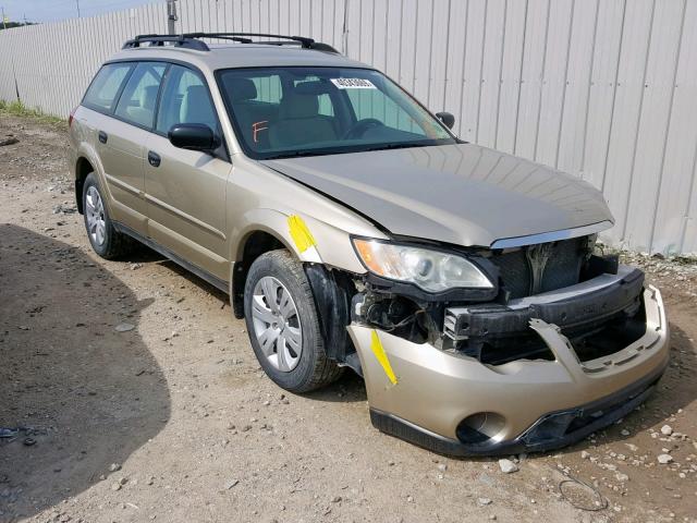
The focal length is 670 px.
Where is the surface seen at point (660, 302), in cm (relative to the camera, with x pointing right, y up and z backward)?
(167, -22, -360)

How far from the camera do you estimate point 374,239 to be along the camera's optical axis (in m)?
3.02

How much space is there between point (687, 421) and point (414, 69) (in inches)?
203

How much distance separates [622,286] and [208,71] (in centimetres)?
278

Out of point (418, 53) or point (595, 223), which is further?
point (418, 53)

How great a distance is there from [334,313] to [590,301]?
1201 mm

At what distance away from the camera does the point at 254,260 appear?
3928mm

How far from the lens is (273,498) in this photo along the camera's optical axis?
2.88 meters

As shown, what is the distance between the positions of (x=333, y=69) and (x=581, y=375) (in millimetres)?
2762

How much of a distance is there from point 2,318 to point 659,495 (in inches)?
171

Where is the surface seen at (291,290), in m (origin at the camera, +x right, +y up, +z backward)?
(-0.29, -0.15, -3.46)

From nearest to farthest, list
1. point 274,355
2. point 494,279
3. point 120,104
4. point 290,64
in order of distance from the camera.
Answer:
point 494,279 → point 274,355 → point 290,64 → point 120,104

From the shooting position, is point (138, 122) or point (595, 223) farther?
point (138, 122)

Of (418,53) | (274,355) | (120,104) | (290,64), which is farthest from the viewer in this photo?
(418,53)

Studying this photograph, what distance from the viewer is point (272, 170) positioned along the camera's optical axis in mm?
3699

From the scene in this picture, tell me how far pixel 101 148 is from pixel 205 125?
6.57ft

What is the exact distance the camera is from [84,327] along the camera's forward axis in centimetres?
469

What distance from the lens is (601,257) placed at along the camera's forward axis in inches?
141

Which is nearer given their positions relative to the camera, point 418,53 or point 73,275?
point 73,275

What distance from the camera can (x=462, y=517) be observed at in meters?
2.76

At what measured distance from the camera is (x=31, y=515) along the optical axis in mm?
2770

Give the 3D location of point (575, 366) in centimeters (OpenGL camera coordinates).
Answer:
(99, -46, -294)

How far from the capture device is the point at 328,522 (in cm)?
273
